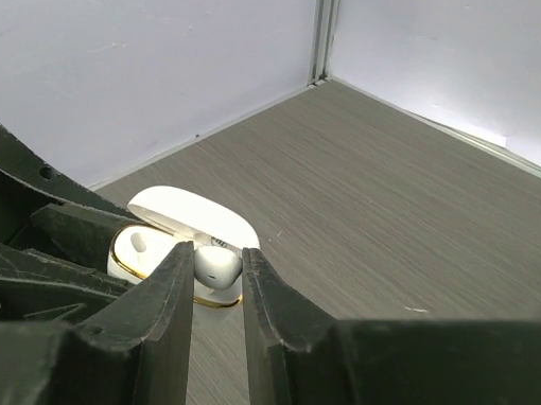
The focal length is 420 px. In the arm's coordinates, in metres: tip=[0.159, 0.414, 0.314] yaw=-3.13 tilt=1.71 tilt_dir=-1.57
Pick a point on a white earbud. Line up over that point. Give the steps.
White earbud: pixel (216, 263)
Going straight down, the gripper lands at: (216, 259)
Gap right in the picture ≈ 0.001 m
Gap up in the picture ≈ -0.005 m
Picture right, in the arm's axes = (cos(yaw), sin(yaw)) = (cos(-3.13), sin(-3.13)) = (-1.000, -0.012)
Picture up, in the arm's axes = (-sin(yaw), cos(yaw)) = (0.012, -1.000)
Move = gap right · picture right + gap up · picture up = 0.001 · (-1.000, -0.012) + (-0.005) · (0.012, -1.000) = (-0.001, 0.005) m
New position = tip + move = (0.159, 0.414) + (-0.001, 0.005) = (0.158, 0.419) m
Length of the move = √((-0.001)² + 0.005²) = 0.005 m
Lined up to begin with (within 0.02 m)? 0.005 < 0.02, so yes
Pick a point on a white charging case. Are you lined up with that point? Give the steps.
White charging case: pixel (181, 215)
Going straight down, the gripper lands at: (216, 259)
Gap right in the picture ≈ -0.012 m
Gap up in the picture ≈ 0.013 m
Picture right, in the arm's axes = (cos(yaw), sin(yaw)) = (cos(-3.13), sin(-3.13)) = (-1.000, -0.012)
Picture up, in the arm's axes = (-sin(yaw), cos(yaw)) = (0.012, -1.000)
Move = gap right · picture right + gap up · picture up = -0.012 · (-1.000, -0.012) + 0.013 · (0.012, -1.000) = (0.012, -0.013) m
New position = tip + move = (0.159, 0.414) + (0.012, -0.013) = (0.171, 0.401) m
Length of the move = √(0.012² + (-0.013)²) = 0.018 m
Lined up (within 0.02 m)? 0.018 < 0.02, so yes
